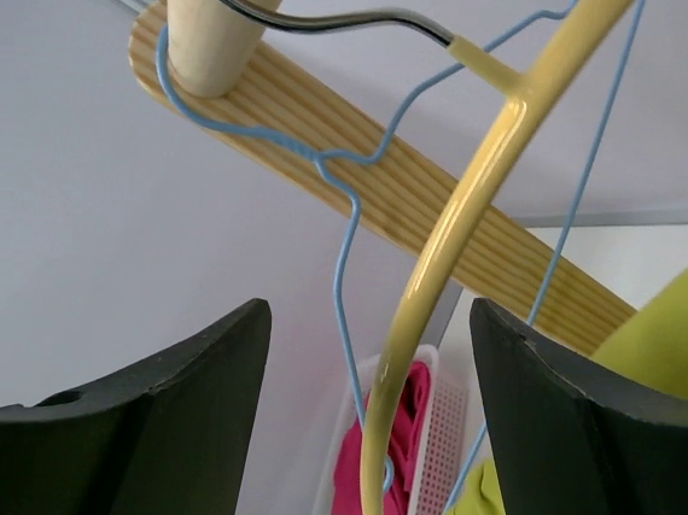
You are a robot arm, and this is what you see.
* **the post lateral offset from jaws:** Left 5.1 centimetres.
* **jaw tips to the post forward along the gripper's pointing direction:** 7.0 centimetres.
